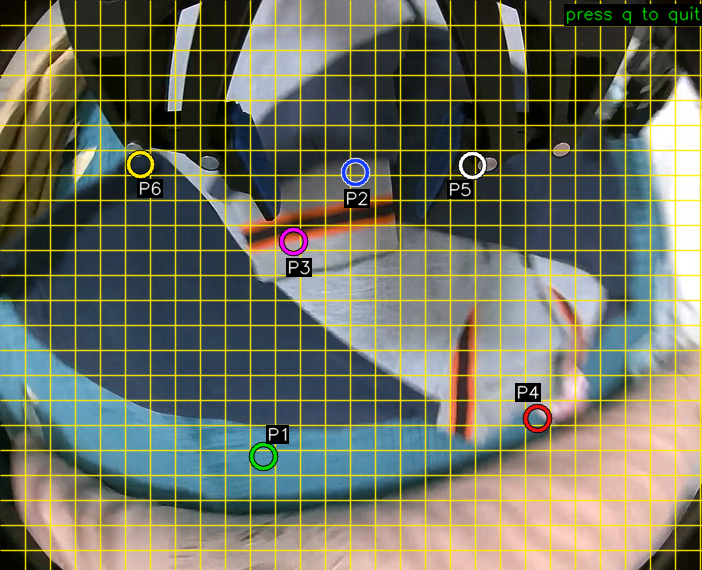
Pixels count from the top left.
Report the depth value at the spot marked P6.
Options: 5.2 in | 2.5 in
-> 5.2 in
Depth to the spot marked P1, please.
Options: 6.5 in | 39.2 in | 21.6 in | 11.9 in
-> 6.5 in
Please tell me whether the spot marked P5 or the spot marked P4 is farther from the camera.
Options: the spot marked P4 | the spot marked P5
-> the spot marked P4
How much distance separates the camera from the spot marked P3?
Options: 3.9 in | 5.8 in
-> 5.8 in
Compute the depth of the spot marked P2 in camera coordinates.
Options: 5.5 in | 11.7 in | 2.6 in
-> 5.5 in
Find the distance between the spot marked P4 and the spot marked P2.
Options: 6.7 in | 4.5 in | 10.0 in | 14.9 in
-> 10.0 in
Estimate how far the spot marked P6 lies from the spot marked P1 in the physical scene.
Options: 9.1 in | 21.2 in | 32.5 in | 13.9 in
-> 9.1 in
